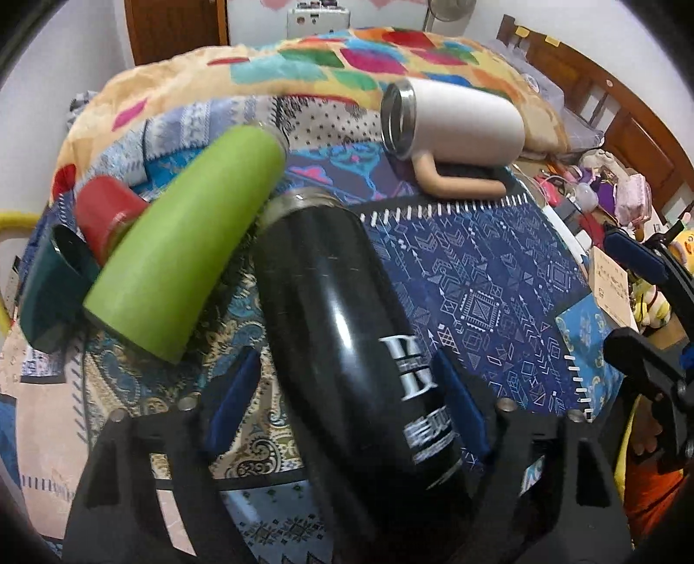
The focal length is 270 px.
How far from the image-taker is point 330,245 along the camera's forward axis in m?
0.12

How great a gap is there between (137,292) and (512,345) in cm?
21.8

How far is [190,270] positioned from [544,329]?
23.7 cm

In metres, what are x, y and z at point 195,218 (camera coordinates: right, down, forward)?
(-0.082, -0.033, 0.124)

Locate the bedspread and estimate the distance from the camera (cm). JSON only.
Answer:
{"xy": [499, 282], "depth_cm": 17.8}

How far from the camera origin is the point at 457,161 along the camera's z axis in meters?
0.23

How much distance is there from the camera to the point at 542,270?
0.617 ft

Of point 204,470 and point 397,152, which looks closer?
point 204,470

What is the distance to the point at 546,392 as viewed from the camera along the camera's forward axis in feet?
0.44

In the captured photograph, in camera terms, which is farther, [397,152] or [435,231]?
[397,152]

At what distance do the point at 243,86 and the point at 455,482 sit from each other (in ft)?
1.72

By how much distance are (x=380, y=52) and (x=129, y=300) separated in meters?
0.80

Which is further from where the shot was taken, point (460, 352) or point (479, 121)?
point (479, 121)

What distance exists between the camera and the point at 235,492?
3.87 inches

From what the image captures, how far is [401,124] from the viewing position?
190 mm

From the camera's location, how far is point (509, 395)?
0.437 ft

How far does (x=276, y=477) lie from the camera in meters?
0.11

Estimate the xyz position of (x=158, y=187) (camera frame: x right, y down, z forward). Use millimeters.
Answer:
(-303, -148, 330)
